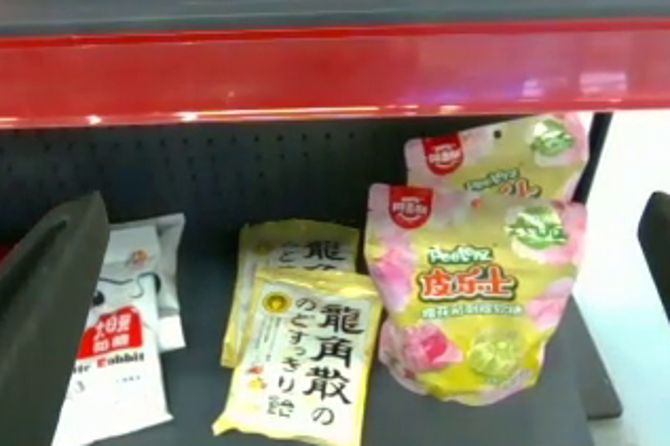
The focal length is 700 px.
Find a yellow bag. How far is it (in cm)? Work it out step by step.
Location: (299, 381)
Opposite edges: (245, 347), (368, 366)
Span in pixels = sqrt((368 - 245)^2 + (366 - 347)^2) = 124 px
True span ≈ 11.9 cm
Distance = focal length * true span / span in pixels = 700 * 11.9 / 124 = 67.2 cm
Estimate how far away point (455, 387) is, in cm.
63.9
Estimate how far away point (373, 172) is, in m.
0.78
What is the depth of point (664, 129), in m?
1.74
